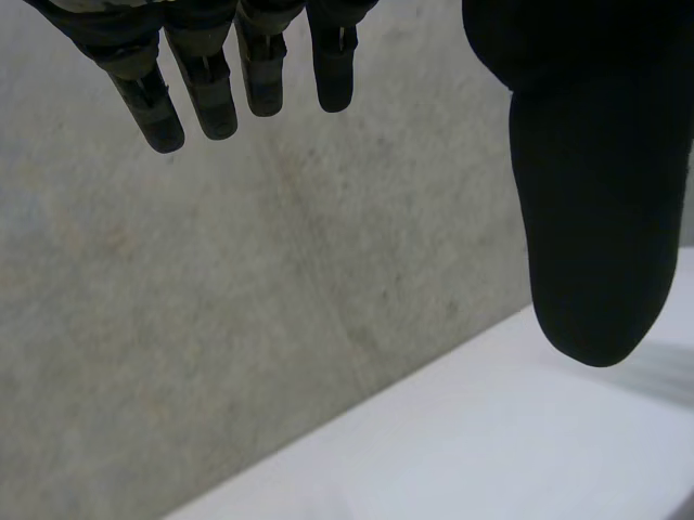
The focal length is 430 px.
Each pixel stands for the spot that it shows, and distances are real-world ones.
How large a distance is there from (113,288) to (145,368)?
0.13 m

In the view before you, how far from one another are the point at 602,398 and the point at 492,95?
1.906 ft

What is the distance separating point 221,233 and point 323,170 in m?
0.20

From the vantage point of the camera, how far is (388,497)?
48.3cm

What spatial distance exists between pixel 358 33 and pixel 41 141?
20.47 inches

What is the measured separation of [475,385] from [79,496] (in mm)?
594

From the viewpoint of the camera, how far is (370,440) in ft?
2.01

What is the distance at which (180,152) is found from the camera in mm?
641

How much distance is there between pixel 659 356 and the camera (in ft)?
1.71

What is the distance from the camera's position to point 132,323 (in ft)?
2.04

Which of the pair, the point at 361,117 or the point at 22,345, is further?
the point at 361,117

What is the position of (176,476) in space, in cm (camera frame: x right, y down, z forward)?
(-26.1, 32.3, 64.1)

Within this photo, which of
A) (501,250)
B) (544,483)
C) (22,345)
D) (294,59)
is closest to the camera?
(544,483)

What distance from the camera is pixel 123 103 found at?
614mm

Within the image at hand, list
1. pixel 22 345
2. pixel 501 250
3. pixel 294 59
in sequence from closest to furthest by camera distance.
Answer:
pixel 22 345 → pixel 294 59 → pixel 501 250

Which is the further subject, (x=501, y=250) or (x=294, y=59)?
(x=501, y=250)

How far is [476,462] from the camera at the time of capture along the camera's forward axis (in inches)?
18.91

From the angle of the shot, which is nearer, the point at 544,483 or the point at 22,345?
the point at 544,483

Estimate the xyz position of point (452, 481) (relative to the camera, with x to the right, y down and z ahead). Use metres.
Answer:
(0.115, 0.241, 0.466)

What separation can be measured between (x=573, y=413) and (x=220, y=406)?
493 millimetres

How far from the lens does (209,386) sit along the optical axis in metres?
0.66

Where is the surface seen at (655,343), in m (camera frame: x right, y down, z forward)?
(0.401, 0.105, 0.551)

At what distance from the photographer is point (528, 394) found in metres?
0.56
